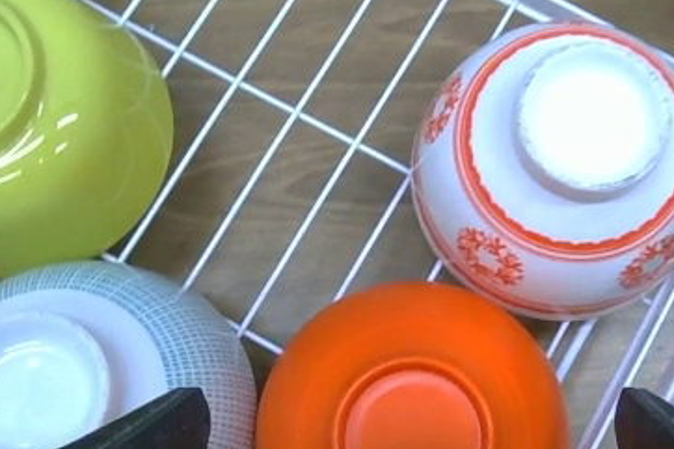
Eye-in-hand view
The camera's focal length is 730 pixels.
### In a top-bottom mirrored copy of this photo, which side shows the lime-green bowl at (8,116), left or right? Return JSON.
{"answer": "left"}

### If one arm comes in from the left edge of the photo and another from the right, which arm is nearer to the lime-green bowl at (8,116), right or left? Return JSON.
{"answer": "left"}

